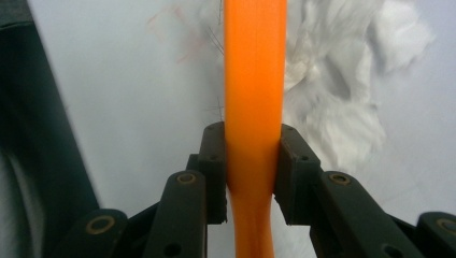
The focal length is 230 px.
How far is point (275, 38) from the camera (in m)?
0.080
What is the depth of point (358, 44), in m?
0.164
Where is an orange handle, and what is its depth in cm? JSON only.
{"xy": [255, 17], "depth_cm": 7.8}
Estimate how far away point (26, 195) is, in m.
0.240
